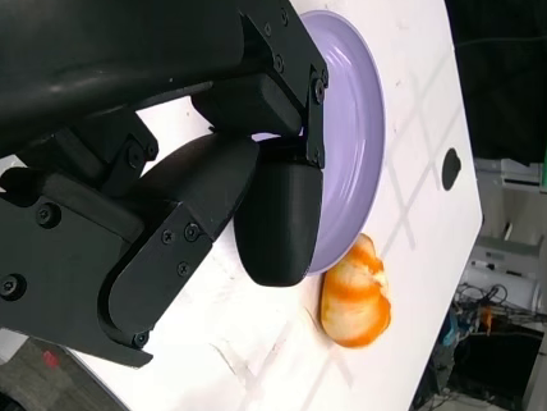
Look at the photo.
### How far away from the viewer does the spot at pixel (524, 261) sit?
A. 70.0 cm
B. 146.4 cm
B

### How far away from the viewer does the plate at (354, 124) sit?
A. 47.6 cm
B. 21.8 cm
A

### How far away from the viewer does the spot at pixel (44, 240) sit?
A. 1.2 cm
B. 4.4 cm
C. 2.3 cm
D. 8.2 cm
D

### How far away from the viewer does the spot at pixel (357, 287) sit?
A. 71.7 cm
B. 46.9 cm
B

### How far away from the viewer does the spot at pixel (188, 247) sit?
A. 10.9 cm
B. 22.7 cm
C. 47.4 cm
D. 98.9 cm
A

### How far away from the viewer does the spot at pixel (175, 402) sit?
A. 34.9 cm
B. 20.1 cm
A

